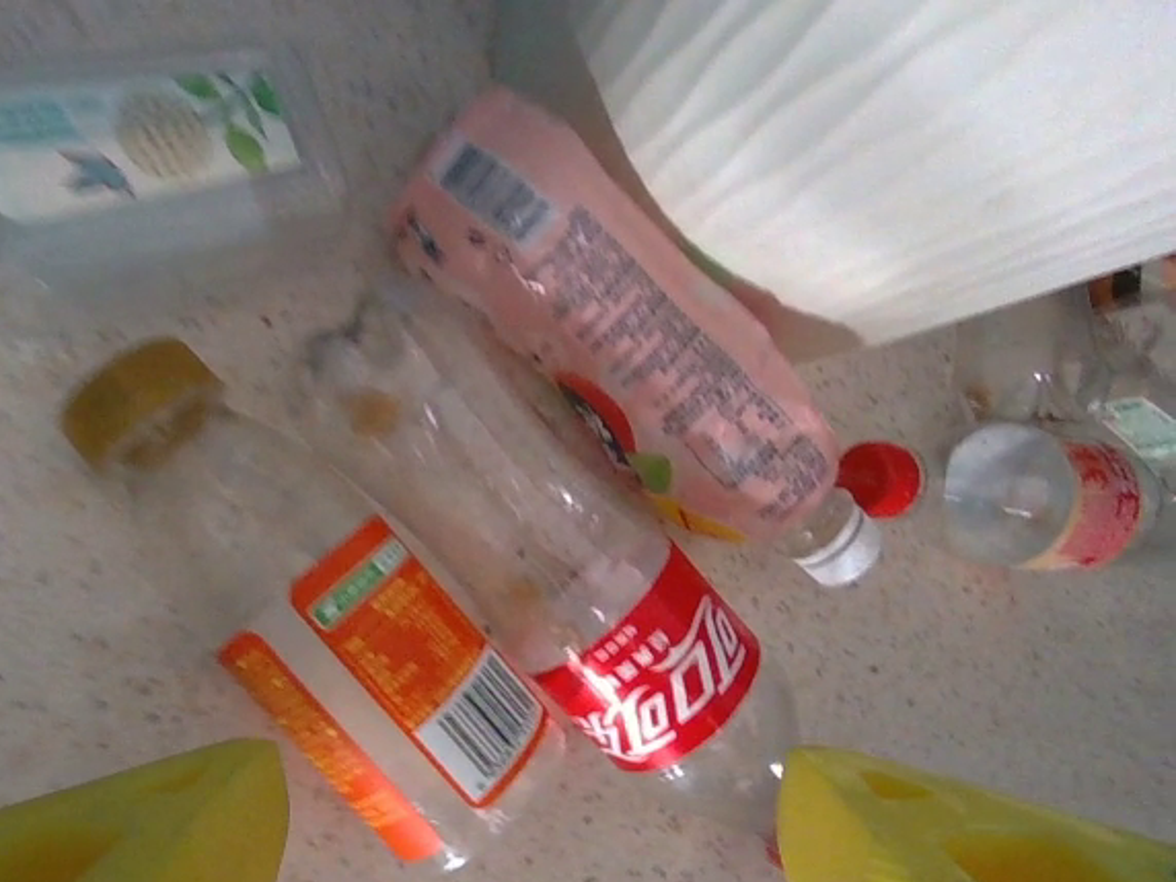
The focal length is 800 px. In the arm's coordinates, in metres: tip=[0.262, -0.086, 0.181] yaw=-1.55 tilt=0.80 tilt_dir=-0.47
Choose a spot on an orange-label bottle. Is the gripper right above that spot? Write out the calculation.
Orange-label bottle: at (383, 700)
Where the gripper would land: (329, 721)
Error right in the image ≈ 0.012 m
Error up in the image ≈ 0.006 m
Image right, in the arm's axes = (cos(yaw), sin(yaw)) = (cos(-1.55), sin(-1.55)) = (0.021, -1.000)
Image up, in the arm's axes = (-sin(yaw), cos(yaw)) = (1.000, 0.021)
Move = error right * image right + error up * image up = 0.012 * (0.021, -1.000) + 0.006 * (1.000, 0.021) = (0.006, -0.012) m
Goal = tip + move = (0.262, -0.086) + (0.006, -0.012) = (0.268, -0.098) m
Length of the move = sqrt(0.006^2 + (-0.012)^2) = 0.013 m
Lined up (within 0.02 m)? 0.013 < 0.02, so yes
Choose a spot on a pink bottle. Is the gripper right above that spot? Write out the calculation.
Pink bottle: at (621, 371)
Where the gripper would land: (329, 721)
Error right in the image ≈ 0.085 m
Error up in the image ≈ 0.103 m
Image right, in the arm's axes = (cos(yaw), sin(yaw)) = (cos(-1.55), sin(-1.55)) = (0.021, -1.000)
Image up, in the arm's axes = (-sin(yaw), cos(yaw)) = (1.000, 0.021)
Move = error right * image right + error up * image up = 0.085 * (0.021, -1.000) + 0.103 * (1.000, 0.021) = (0.105, -0.083) m
Goal = tip + move = (0.262, -0.086) + (0.105, -0.083) = (0.367, -0.169) m
Length of the move = sqrt(0.105^2 + (-0.083)^2) = 0.134 m
Lined up (within 0.02 m)? 0.134 >= 0.02, so no
